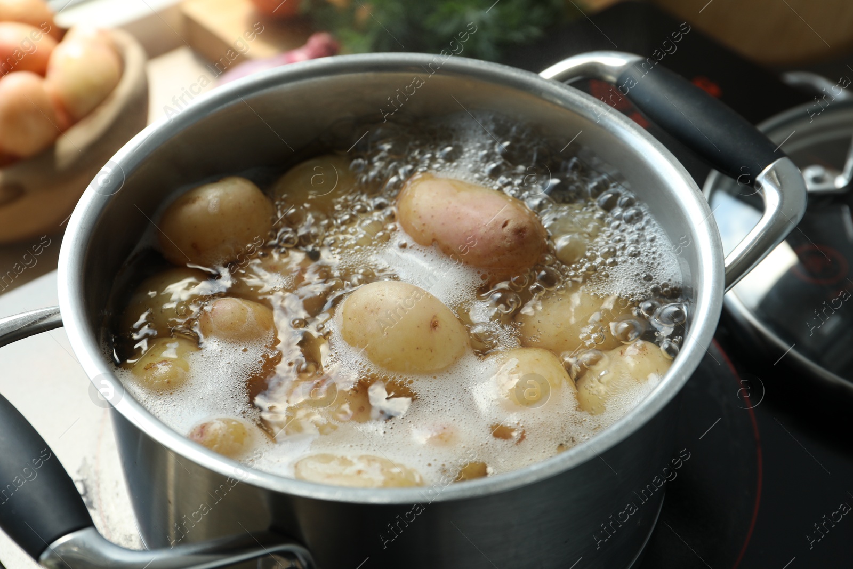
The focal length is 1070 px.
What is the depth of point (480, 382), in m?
0.41
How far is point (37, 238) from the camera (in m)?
0.60
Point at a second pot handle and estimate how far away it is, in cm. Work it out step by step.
Pixel: (703, 141)
Opposite edges: (591, 51), (796, 223)
Apparent size = √((796 - 591)² + (223 - 51)²) = 268 px
True size ≈ 10.9 cm
Distance = focal length × true size / apparent size = 1070 × 10.9 / 268 = 43.5 cm
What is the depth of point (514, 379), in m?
0.40
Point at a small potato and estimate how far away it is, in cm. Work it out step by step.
Pixel: (472, 223)
Opposite edges: (399, 196), (545, 251)
Apparent size = √((545 - 399)² + (251 - 196)²) = 156 px
True size ≈ 6.4 cm
Distance = focal length × true size / apparent size = 1070 × 6.4 / 156 = 43.9 cm
